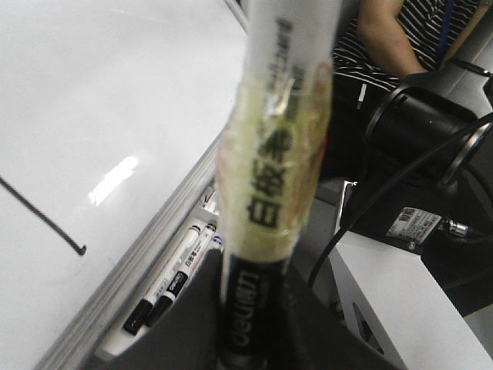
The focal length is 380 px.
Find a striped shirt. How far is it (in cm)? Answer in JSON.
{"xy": [421, 32], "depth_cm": 101.5}
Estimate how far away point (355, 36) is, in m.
1.058
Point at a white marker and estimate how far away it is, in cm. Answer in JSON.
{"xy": [277, 154], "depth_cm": 7.4}
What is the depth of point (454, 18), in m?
1.024
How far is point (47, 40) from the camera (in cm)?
24.9
